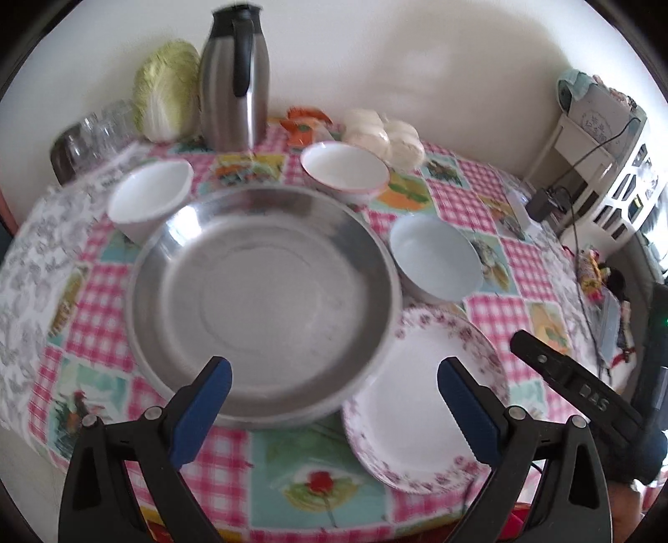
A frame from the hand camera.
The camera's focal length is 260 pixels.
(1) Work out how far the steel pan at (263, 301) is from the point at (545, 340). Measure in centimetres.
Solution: Roughly 39.6 cm in a straight line.
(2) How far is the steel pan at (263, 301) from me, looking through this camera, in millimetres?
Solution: About 219 mm from the camera.
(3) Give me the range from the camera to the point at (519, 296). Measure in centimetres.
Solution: 31.7 cm, roughly.
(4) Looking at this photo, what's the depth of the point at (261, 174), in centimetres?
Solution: About 34.8 cm from the camera.
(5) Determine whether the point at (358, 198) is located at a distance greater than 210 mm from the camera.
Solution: Yes.
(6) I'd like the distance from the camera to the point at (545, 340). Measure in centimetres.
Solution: 28.5 cm or so.
